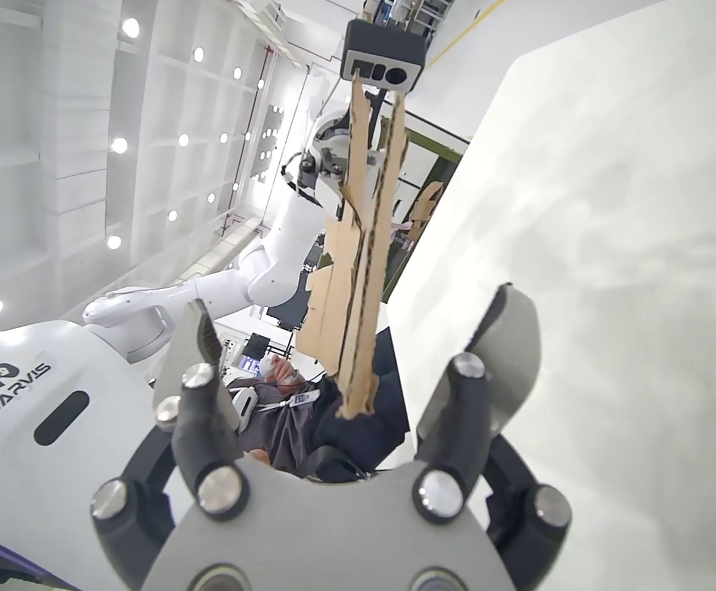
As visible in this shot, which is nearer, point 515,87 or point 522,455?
point 522,455

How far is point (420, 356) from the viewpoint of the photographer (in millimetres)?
528

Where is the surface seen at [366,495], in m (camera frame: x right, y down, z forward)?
(0.001, 0.041, 0.060)

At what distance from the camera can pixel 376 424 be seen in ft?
2.683

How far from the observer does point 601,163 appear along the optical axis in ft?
0.935

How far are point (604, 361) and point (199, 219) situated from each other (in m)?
7.137

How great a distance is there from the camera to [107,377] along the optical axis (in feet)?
1.161

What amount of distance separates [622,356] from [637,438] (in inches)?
2.26

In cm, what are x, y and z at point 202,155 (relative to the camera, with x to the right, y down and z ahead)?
(-303.4, -271.5, 532.9)

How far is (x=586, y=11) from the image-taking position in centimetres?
106.5

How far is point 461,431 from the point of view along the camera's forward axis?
0.070 meters

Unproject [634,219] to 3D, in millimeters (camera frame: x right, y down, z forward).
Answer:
(230, -63, 236)

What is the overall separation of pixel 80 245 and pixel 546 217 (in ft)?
18.178

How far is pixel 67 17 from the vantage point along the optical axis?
8.048 ft

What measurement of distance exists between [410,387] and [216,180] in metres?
6.810

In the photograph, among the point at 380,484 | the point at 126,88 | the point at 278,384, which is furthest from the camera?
the point at 126,88

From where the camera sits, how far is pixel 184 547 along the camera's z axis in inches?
1.93

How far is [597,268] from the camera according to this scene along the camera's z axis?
0.845 ft

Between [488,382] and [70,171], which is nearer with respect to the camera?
[488,382]

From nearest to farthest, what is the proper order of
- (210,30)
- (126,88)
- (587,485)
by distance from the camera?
(587,485)
(126,88)
(210,30)

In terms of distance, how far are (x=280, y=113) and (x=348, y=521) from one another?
23.617 feet

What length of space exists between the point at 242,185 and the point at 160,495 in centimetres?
734.8

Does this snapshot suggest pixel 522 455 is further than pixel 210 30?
No
